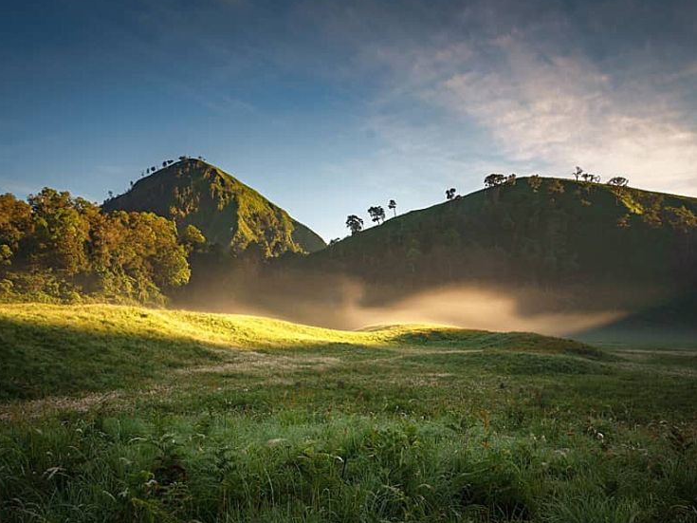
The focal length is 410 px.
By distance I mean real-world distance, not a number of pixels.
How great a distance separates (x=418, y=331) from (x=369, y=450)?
6330cm

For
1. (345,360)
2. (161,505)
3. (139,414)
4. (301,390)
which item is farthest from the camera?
(345,360)

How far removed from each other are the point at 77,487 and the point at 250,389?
15619mm

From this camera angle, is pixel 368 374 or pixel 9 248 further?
pixel 9 248

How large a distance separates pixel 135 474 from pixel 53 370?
71.7 feet

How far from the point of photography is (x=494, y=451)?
21.7 feet

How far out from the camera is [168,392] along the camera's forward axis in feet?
61.8

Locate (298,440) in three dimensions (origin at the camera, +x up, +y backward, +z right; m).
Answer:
(-3.05, -6.91, -0.89)

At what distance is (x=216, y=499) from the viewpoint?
447 centimetres

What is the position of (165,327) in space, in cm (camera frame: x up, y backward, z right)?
(-670, -3945, -1850)

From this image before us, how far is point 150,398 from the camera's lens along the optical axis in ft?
56.5

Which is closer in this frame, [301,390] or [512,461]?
[512,461]

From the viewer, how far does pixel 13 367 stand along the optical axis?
19.8 meters

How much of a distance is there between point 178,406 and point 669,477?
47.6ft

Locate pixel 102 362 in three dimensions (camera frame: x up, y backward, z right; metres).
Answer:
(-6.53, -25.19, -15.98)

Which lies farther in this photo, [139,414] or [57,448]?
[139,414]

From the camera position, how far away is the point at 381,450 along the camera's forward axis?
20.5 feet

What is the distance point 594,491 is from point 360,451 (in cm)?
302

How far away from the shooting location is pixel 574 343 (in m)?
52.5

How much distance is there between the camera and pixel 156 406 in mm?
15104

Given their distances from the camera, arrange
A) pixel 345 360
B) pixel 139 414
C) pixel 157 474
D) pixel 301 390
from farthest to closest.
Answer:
pixel 345 360 → pixel 301 390 → pixel 139 414 → pixel 157 474

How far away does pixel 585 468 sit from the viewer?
21.6ft

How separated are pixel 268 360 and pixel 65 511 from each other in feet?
104
